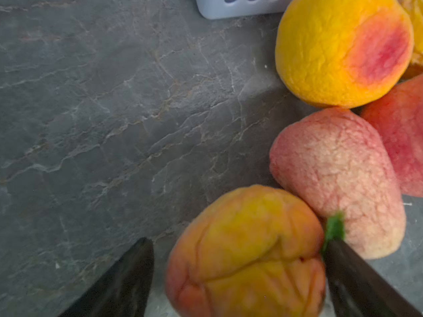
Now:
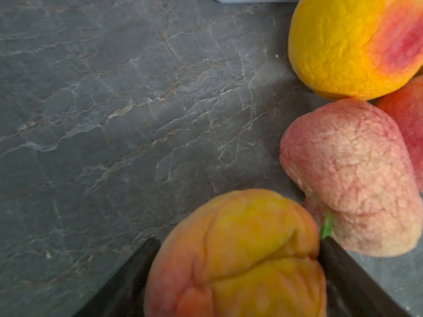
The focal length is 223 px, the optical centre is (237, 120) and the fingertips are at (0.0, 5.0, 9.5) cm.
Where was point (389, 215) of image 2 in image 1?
[370, 220]
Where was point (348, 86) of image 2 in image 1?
[330, 97]
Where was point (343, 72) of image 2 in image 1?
[323, 85]
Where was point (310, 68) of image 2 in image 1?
[294, 81]
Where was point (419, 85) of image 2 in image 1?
[403, 92]
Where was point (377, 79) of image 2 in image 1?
[356, 90]
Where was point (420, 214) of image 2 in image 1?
[400, 217]
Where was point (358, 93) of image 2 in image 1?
[341, 103]
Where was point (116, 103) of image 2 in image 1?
[112, 123]
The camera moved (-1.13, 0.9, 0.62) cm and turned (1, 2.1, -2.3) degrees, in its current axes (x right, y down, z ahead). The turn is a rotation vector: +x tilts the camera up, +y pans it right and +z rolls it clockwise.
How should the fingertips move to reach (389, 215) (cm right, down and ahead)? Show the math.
Match in image 1: (370, 220)
Lens distortion: small
Without the rotation = (370, 220) rotated by (-1, -2.1, 2.3) degrees = (356, 228)
Shift in x = 356 − 389 = -33 px
Pixels from centre = 356 − 237 = 119 px
Depth = (focal length × move right − pixels from centre × move ahead) / shift = (223 × (-1.13) − 119 × 0.62) / (-33) = (-251.99 − 73.78) / (-33) = -325.77 / (-33) = 9.9 cm
Right of the camera ≈ 6.7 cm
Down from the camera ≈ 3.9 cm
From the fingertips = (right, down, depth) − fingertips = (6.7, 3.9, 9.9) − (0.0, 5.0, 9.5) = (6.7, -1.1, 0.4) cm
Between the fingers? no
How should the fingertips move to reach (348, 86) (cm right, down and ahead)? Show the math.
Match in image 1: (330, 97)
Lens distortion: small
Without the rotation = (330, 97) rotated by (-1, -2.1, 2.3) degrees = (321, 105)
Shift in x = 321 − 348 = -27 px
Pixels from centre = 321 − 237 = 84 px
Depth = (focal length × move right − pixels from centre × move ahead) / shift = (223 × (-1.13) − 84 × 0.62) / (-27) = (-251.99 − 52.08) / (-27) = -304.07 / (-27) = 11.3 cm
Right of the camera = (x − centre x) × depth / focal length = (348 − 237) × 11.3 / 223 = 5.6 cm
Down from the camera = (y − centre y) × depth / focal length = (86 − 120) × 11.3 / 223 = -1.7 cm
From the fingertips = (right, down, depth) − fingertips = (5.6, -1.7, 11.3) − (0.0, 5.0, 9.5) = (5.6, -6.7, 1.8) cm
Between the fingers? no
